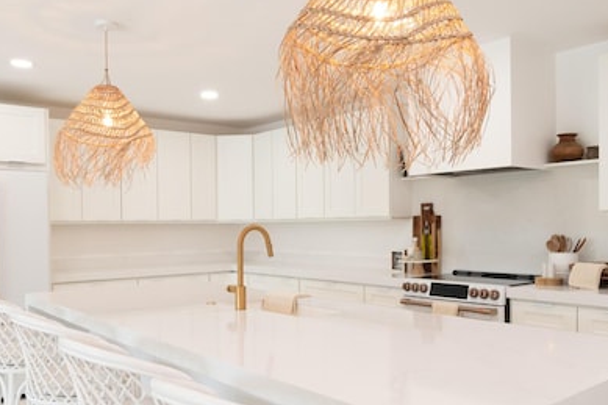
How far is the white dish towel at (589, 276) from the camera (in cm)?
340.2
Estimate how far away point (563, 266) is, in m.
3.689
